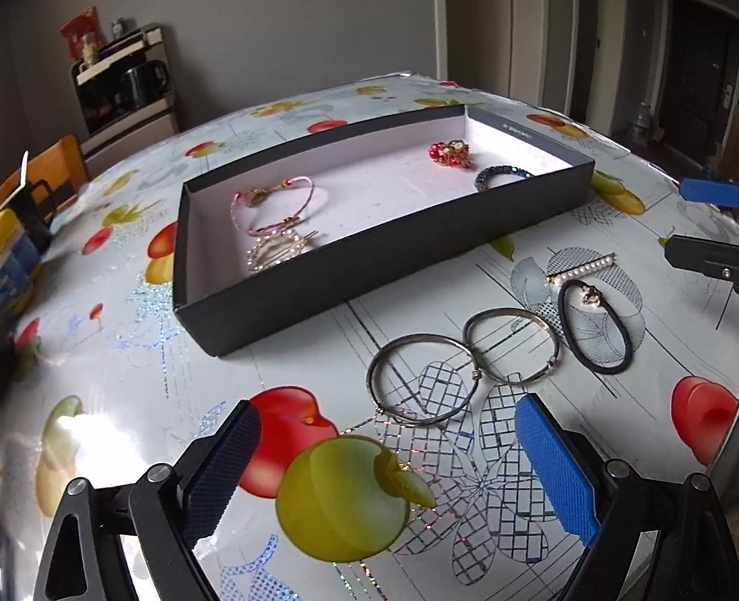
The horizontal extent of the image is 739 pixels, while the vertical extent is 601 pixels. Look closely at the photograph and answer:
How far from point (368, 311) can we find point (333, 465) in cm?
8.2

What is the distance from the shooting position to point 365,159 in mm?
302

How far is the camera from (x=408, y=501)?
108 millimetres

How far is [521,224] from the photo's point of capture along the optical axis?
0.207 m

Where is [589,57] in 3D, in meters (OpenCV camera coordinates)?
(1.949, -2.253, 1.947)

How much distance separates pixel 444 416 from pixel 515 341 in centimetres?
5.3

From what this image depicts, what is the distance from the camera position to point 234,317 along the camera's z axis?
0.152 m

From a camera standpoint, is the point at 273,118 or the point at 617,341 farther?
the point at 273,118

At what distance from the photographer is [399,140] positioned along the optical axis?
0.305 m

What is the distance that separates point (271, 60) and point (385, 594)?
1593 mm

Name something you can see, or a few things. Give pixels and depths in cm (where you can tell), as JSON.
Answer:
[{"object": "dark blue bead bracelet", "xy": [498, 175]}, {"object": "pearl hair pin", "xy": [580, 272], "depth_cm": 17.4}, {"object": "red bead ornament", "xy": [452, 152], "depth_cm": 26.1}, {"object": "black hair tie", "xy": [599, 329]}, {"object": "pearl clip", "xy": [281, 250], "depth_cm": 21.6}, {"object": "white floor", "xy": [389, 239], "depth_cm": 16.5}]

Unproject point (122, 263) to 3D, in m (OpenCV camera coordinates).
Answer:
(-0.233, -0.037, 0.251)

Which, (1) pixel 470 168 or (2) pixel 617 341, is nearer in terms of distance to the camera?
(2) pixel 617 341

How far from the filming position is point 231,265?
0.215m

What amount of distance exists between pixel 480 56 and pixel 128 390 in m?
2.479

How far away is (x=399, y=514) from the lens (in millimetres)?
105

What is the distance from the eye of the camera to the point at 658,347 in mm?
133

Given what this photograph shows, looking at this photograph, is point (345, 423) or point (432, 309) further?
point (432, 309)
